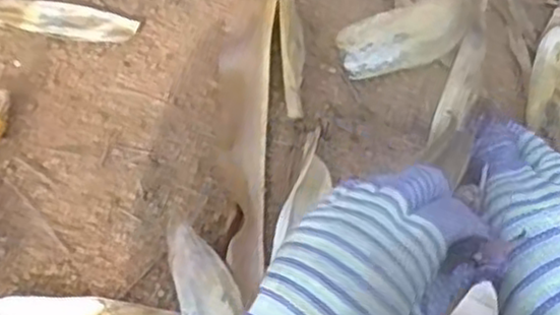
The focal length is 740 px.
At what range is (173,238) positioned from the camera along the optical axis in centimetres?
74.5

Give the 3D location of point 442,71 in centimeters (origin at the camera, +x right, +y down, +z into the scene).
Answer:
(17.2, -9.1, 77.3)

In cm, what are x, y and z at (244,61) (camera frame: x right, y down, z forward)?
(-3.4, -9.7, 76.7)

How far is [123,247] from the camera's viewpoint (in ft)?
2.538

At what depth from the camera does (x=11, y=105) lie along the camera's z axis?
81.8 centimetres

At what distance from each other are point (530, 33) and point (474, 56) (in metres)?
0.068

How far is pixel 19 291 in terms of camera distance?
76.5cm

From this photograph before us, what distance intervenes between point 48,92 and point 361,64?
13.13 inches

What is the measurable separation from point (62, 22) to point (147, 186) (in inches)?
8.00

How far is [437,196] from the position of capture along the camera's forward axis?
31.1 cm

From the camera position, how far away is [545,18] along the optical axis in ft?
2.553

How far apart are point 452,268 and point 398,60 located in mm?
513

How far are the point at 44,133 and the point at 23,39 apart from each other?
0.352ft

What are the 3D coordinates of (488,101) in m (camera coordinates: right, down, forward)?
(0.216, -0.059, 0.751)

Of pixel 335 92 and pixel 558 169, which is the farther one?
pixel 335 92

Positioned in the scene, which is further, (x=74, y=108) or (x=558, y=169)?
(x=74, y=108)

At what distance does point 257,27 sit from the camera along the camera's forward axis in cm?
77.2

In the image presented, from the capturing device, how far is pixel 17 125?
2.671 feet

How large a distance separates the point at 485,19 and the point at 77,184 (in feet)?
1.505

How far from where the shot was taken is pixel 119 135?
0.797m
